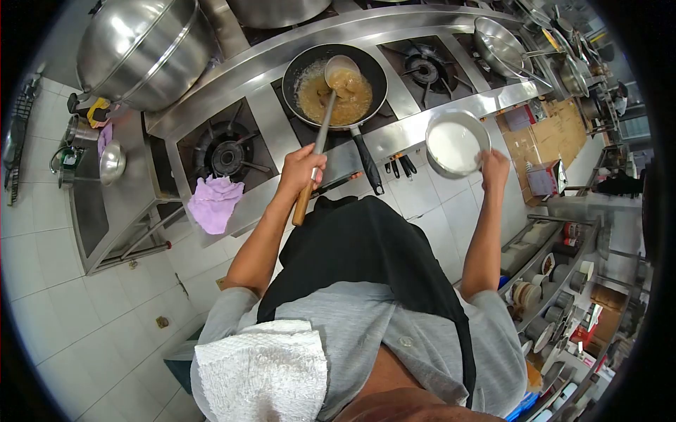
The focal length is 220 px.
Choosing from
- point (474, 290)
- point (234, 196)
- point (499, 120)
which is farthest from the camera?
point (499, 120)

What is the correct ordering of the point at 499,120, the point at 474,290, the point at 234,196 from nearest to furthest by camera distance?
1. the point at 474,290
2. the point at 234,196
3. the point at 499,120

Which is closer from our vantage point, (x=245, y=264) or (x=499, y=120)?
(x=245, y=264)

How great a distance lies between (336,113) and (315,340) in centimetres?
56.3

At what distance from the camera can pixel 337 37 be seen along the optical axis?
54.8cm

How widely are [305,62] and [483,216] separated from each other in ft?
2.043

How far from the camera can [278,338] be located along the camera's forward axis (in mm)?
156

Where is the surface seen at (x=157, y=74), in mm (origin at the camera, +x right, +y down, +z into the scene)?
(-526, -423, 400)

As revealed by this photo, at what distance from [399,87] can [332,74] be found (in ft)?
0.731

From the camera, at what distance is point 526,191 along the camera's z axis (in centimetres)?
129.2

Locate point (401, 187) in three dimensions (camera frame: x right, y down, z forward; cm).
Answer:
(45.4, -15.7, 131.0)

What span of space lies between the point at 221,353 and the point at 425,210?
140.9cm

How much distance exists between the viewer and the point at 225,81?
60.7cm

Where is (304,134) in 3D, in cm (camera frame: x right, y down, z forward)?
(-7.1, -22.8, 59.9)

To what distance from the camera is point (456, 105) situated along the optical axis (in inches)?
24.35

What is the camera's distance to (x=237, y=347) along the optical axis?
139 millimetres

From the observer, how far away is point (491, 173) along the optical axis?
0.330 metres

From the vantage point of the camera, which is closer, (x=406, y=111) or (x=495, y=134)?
(x=406, y=111)

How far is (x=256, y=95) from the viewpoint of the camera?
2.018 ft

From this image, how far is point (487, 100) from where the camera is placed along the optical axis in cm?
57.5

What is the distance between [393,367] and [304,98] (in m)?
0.643

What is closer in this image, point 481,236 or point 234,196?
point 481,236

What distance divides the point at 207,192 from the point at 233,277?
0.346 metres
